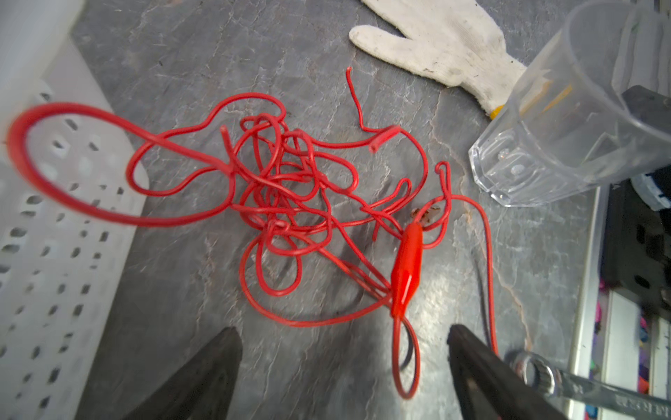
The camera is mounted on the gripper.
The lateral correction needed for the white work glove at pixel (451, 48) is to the right.
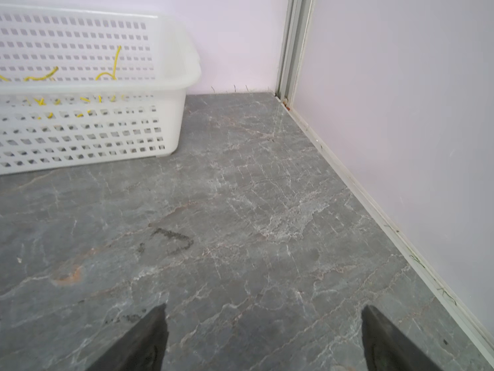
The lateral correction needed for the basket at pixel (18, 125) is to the left.
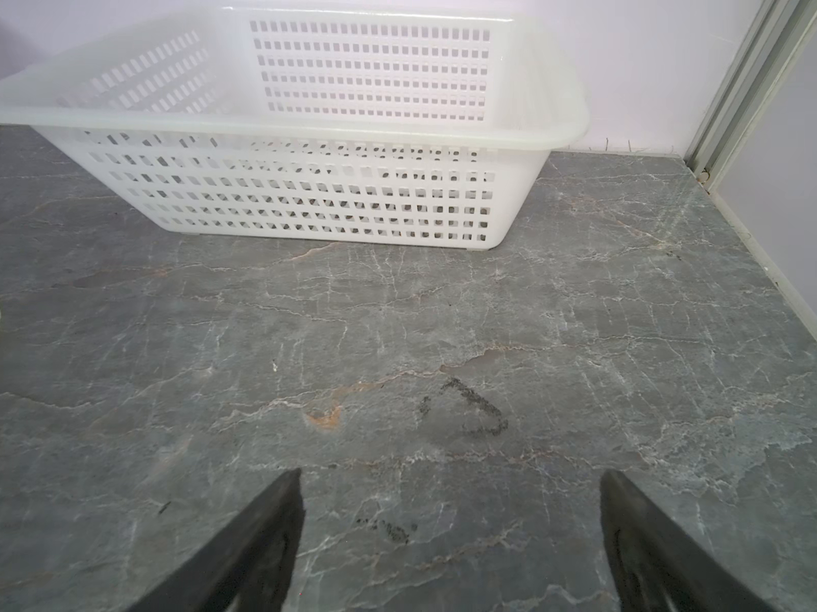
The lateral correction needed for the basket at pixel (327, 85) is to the left.
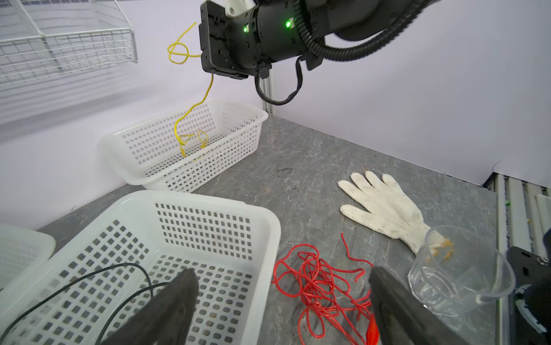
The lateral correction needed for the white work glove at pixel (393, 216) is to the right.
